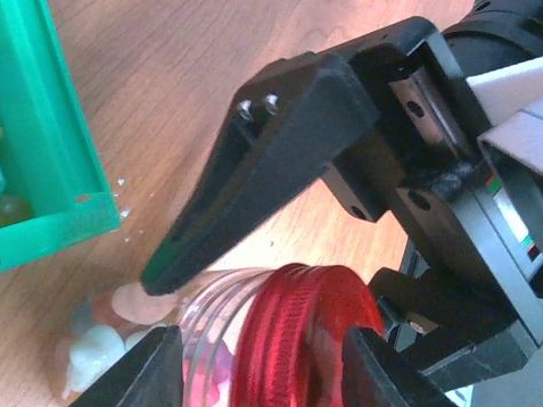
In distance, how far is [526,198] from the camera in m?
0.104

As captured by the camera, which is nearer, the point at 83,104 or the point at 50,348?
the point at 50,348

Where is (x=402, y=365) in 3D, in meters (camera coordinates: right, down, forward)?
(0.022, 0.027, 0.074)

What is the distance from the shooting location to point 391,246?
13.47 inches

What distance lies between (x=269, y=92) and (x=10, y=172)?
0.112 m

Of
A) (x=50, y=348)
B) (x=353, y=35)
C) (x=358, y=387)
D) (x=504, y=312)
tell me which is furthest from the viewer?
(x=353, y=35)

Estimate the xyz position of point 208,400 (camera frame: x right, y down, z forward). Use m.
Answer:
(-0.013, 0.041, 0.094)

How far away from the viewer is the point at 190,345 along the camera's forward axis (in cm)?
10.2

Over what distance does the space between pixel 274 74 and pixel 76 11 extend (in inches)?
5.31

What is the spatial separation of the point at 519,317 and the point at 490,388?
31.2cm

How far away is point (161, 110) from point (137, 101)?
14 millimetres

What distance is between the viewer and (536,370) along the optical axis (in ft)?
1.520

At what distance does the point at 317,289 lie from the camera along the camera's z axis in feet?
0.323

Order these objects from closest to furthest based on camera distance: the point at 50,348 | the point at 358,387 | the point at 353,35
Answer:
1. the point at 358,387
2. the point at 50,348
3. the point at 353,35

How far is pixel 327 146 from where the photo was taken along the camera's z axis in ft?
0.367

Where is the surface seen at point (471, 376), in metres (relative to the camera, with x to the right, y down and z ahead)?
(0.064, 0.055, 0.143)

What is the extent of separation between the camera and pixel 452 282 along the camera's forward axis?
0.518 ft

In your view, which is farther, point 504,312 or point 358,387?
point 504,312

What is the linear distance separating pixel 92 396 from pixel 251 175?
6.1cm

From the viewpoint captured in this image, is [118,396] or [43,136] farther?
[43,136]

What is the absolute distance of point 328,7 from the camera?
0.344 m

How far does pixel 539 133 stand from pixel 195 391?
0.091m

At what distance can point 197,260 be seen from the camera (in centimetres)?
11.6
